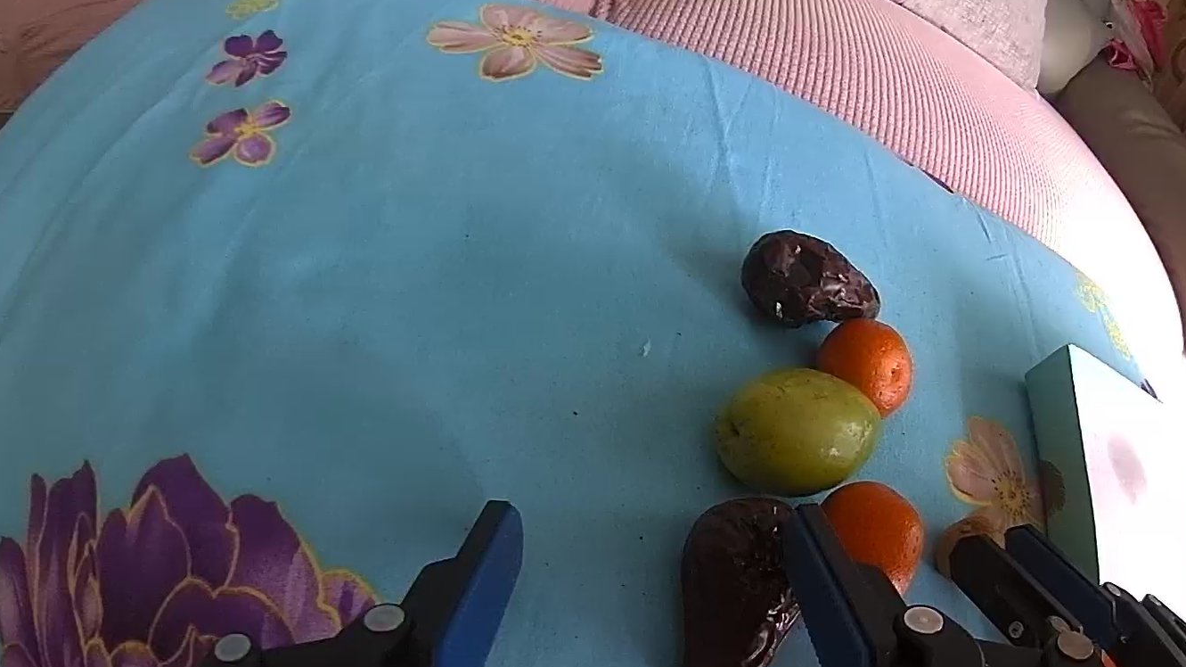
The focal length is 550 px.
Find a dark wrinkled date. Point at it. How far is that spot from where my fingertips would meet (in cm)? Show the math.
Where the fingertips would meet: pixel (647, 510), depth ≈ 13.1 cm
Dark wrinkled date: pixel (799, 280), depth ≈ 17.2 cm
Ahead = object depth - fingertip depth = 17.2 - 13.1 = 4.1 cm
Right of the fingertips ≈ 4.9 cm
Down from the fingertips ≈ -6.3 cm
Total distance = √(ahead² + right² + down²) = √(4.1² + 4.9² + (-6.3)²) = 9.0 cm
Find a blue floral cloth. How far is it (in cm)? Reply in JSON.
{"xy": [324, 264], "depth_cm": 14.8}
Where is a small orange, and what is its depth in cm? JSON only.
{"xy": [863, 352], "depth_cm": 17.1}
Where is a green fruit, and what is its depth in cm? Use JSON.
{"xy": [799, 429], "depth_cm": 14.1}
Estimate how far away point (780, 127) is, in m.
0.26
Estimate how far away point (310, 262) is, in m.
0.15
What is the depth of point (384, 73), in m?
0.20
